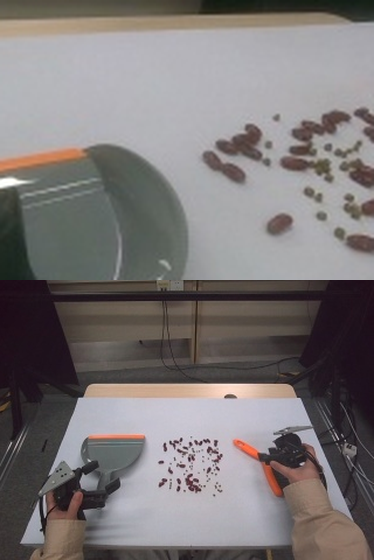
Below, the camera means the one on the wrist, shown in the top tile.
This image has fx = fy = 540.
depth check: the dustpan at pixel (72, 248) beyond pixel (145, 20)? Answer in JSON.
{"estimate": false}

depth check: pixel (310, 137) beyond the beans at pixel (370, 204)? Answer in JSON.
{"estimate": true}

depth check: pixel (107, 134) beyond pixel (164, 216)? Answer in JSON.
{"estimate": true}

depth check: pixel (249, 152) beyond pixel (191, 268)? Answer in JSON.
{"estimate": true}

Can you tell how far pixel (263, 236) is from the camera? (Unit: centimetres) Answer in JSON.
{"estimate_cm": 24.9}

